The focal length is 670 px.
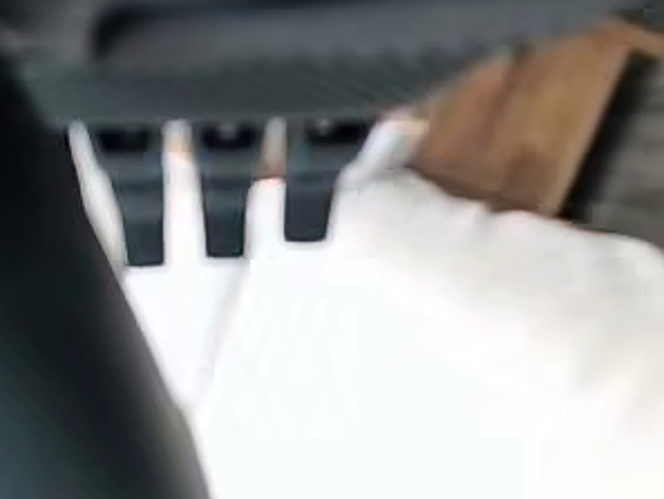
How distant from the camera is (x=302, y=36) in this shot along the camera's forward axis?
58mm

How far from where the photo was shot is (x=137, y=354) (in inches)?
2.77

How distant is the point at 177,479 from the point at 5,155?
4.1cm

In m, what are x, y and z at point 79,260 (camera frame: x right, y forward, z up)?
(-0.025, 0.064, -0.001)

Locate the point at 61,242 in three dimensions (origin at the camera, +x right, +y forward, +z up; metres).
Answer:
(-0.026, 0.062, 0.001)

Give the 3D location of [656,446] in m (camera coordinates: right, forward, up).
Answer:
(0.140, 0.324, -0.088)

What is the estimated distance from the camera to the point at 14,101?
58 millimetres

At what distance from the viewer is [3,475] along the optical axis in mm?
60

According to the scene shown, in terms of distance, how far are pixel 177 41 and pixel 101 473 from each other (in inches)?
1.68

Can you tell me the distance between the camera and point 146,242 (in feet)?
0.46

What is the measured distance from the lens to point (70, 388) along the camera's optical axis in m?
0.06

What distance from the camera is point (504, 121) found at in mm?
1068

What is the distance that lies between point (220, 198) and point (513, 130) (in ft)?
3.20

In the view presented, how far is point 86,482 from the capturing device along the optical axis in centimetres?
6.4

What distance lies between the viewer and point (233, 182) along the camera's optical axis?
141 millimetres
